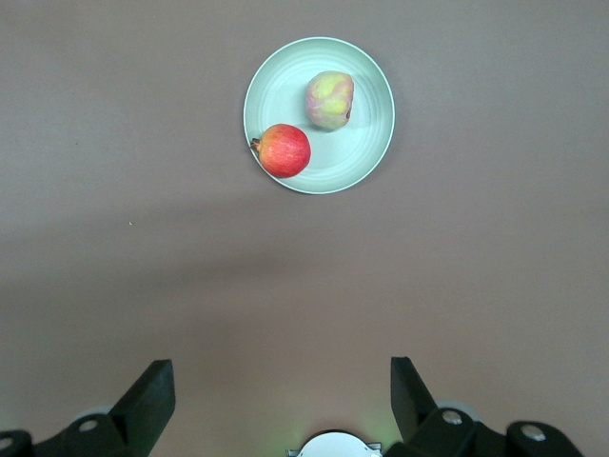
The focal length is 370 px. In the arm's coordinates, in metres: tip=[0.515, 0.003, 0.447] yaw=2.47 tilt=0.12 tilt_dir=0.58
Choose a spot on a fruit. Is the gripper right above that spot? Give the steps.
Fruit: pixel (282, 148)
Where the gripper would land: (307, 203)
Gap right in the image ≈ -0.032 m
Gap up in the image ≈ 0.091 m
Image right, in the arm's axes = (cos(yaw), sin(yaw)) = (cos(2.47), sin(2.47)) = (-0.783, 0.622)
Image up, in the arm's axes = (-sin(yaw), cos(yaw)) = (-0.622, -0.783)
Move = gap right · image right + gap up · image up = -0.032 · (-0.783, 0.622) + 0.091 · (-0.622, -0.783) = (-0.032, -0.091) m
Target = tip + move = (0.515, 0.003) + (-0.032, -0.091) = (0.483, -0.088) m
Distance to move = √((-0.032)² + (-0.091)²) = 0.096 m
Lined up (within 0.02 m)? 0.096 ≥ 0.02, so no
